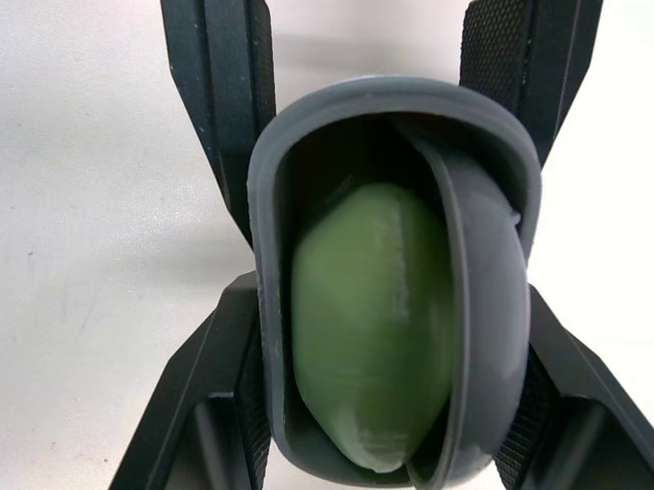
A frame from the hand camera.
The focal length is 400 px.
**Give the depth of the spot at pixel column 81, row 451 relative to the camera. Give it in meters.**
0.133 m.

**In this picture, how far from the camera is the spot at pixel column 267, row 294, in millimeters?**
61 mm.

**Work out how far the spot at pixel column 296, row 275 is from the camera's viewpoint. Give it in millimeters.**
61 mm.

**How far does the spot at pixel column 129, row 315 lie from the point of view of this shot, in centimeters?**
13.9 cm.

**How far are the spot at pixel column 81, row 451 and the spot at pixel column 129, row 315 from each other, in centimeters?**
4.7 cm.

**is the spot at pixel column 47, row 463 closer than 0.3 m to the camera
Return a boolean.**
True

